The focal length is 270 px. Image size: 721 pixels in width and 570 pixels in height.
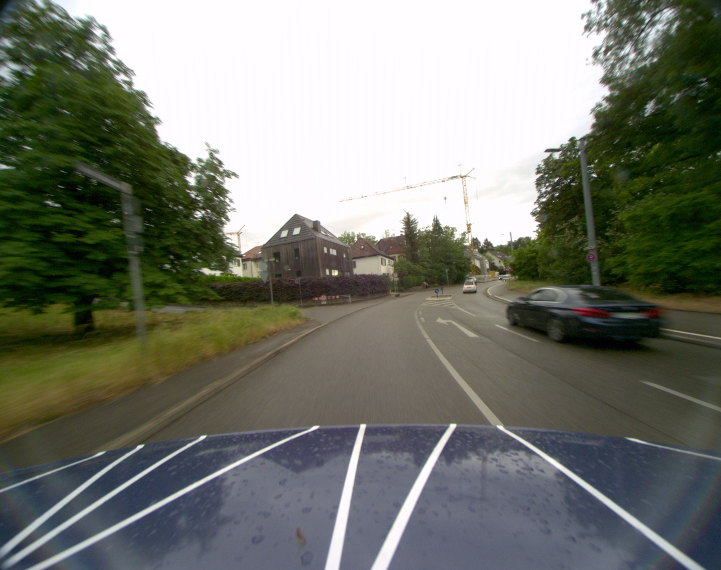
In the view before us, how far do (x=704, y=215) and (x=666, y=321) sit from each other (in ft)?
42.0

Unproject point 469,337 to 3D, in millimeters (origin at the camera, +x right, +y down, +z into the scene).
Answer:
(3416, 1643, 8285)

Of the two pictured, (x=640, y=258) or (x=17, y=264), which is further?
(x=640, y=258)

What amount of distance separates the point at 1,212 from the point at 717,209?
25533 millimetres

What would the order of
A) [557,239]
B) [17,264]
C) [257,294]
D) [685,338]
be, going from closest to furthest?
[685,338] → [17,264] → [557,239] → [257,294]

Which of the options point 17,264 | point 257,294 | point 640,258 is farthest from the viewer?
point 257,294

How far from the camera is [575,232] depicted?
22.9 m

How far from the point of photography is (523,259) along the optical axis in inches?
1463

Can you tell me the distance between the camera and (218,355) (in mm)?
6388

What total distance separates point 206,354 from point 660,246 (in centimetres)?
2018

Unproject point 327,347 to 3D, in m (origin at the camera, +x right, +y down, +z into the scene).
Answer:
(-0.94, 1.79, 7.64)

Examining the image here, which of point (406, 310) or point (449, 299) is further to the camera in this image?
point (449, 299)

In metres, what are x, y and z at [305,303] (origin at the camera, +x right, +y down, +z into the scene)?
(-5.57, 1.89, 26.86)

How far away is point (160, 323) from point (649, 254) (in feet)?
87.8

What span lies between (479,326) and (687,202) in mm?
11640

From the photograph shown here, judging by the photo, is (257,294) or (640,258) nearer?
(640,258)

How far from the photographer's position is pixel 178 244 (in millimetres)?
11320

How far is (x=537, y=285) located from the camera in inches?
1119

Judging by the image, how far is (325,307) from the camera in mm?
24638

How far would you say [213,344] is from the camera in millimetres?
6328

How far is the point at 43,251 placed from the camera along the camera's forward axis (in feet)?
27.4

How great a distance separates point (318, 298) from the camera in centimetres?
2497

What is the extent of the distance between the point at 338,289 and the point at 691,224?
22837 millimetres
